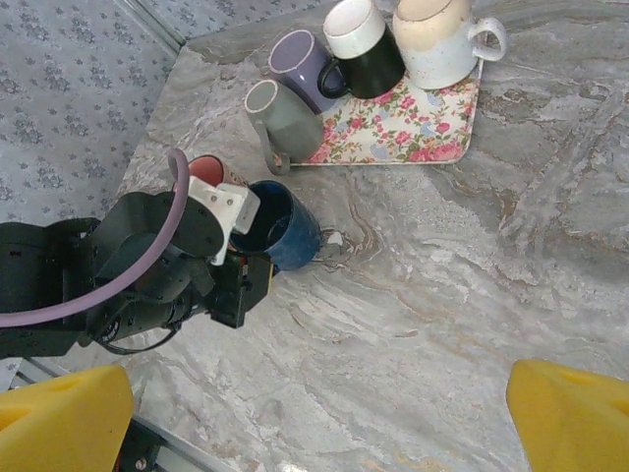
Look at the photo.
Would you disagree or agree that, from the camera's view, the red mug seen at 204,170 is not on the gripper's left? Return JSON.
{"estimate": "disagree"}

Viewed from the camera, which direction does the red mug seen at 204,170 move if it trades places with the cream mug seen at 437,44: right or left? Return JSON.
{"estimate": "right"}

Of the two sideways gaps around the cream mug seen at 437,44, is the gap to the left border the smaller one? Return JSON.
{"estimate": "no"}

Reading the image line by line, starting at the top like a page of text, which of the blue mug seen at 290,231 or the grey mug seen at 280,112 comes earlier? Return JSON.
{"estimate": "the grey mug"}

